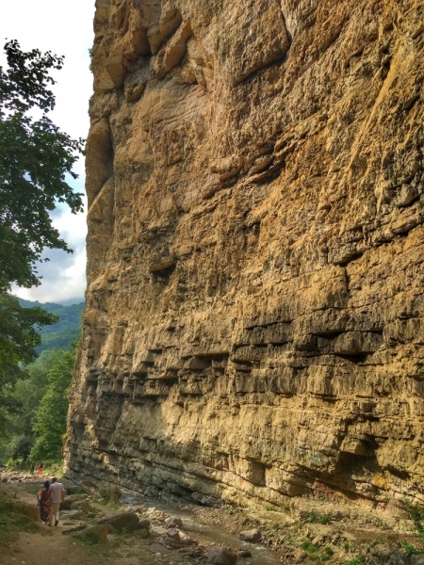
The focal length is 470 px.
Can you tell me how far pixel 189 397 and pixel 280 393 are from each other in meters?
5.69

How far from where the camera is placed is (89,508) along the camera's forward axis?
15.3 m

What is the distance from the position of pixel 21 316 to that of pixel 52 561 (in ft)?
21.7

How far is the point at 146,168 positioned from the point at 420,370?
1905 cm

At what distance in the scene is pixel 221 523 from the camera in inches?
545

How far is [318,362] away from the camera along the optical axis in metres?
12.1

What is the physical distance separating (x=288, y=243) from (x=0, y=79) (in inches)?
365

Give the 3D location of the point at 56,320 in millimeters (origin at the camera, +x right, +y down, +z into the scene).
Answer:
(-4620, 1130, 13859)

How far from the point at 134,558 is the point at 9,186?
998cm

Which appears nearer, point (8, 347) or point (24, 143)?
point (8, 347)

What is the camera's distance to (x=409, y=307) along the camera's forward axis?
9.77 metres

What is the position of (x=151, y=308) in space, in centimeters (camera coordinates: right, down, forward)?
(-289, 123, 2228)

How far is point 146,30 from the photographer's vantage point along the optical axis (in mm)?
25781

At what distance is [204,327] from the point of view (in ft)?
57.1

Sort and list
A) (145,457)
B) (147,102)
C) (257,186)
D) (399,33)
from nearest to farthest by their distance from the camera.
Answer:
(399,33), (257,186), (145,457), (147,102)

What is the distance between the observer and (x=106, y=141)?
2988cm

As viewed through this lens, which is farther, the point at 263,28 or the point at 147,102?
the point at 147,102

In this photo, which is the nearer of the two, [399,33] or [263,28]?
[399,33]

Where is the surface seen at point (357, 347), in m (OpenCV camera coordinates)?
(3.44, 1.55, 11.06)

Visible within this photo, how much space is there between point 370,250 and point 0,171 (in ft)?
32.2

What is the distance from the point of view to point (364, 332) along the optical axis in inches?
434

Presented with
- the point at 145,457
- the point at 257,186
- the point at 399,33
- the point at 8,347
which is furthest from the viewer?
the point at 145,457

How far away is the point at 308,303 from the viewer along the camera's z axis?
12.7m
